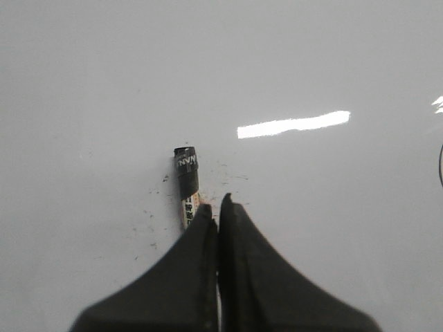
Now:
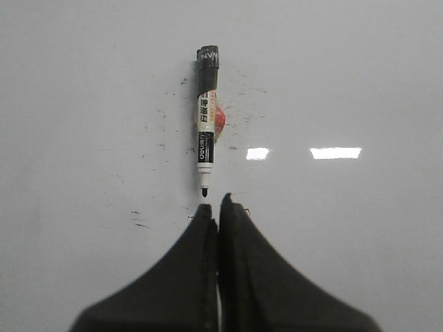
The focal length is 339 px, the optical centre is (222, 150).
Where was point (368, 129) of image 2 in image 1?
[351, 202]
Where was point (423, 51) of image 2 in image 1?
[397, 118]
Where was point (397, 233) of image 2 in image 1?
[387, 297]
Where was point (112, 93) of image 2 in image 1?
[96, 200]
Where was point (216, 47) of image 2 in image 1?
[192, 148]
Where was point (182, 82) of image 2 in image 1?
[164, 179]
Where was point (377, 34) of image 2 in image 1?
[350, 106]
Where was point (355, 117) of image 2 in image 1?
[337, 191]
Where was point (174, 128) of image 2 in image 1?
[163, 226]
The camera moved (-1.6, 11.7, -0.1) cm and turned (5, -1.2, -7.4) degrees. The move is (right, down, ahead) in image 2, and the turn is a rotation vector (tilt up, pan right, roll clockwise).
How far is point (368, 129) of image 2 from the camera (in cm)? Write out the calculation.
In image 1: (351, 202)
Lens distortion: small
Without the rotation = (351, 202) rotated by (-5, 1.2, 7.4) degrees = (352, 250)
Shift in y = 250 - 129 = 121 px
Pixels from centre = 250 - 150 = 100 px
Depth = (focal length * move down - pixels from centre * move ahead) / shift = (339 * 11.7 - 100 * (-0.1)) / 121 = (3966.3 - (-10)) / 121 = 3976.3 / 121 = 32.9 cm
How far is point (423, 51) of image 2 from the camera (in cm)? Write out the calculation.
In image 1: (397, 118)
Lens distortion: small
Without the rotation = (397, 118) rotated by (-5, 1.2, 7.4) degrees = (407, 171)
Shift in y = 171 - 51 = 120 px
Pixels from centre = 171 - 150 = 21 px
Depth = (focal length * move down - pixels from centre * move ahead) / shift = (339 * 11.7 - 21 * (-0.1)) / 120 = (3966.3 - (-2.1)) / 120 = 3968.4 / 120 = 33.1 cm
